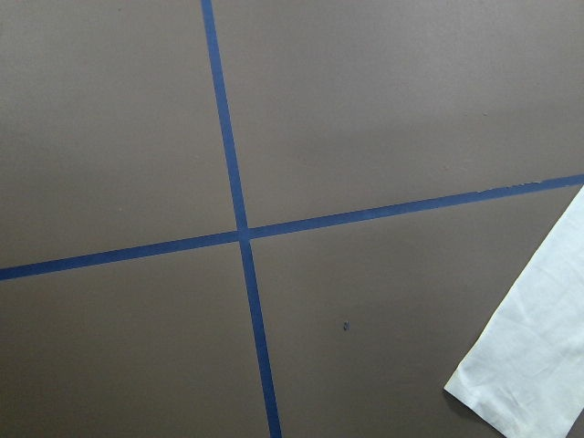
Input: If I'm looking through this camera, how far away is the point at x=557, y=334?
[A] 1.055 metres [B] 0.258 metres [C] 0.413 metres [D] 0.660 metres
Output: [C]
Input: What is the depth value of the point at x=349, y=415?
[A] 0.786 metres [B] 0.387 metres
Output: [B]
Input: distance from camera to the point at x=562, y=391?
[A] 0.831 metres [B] 0.407 metres
Output: [B]
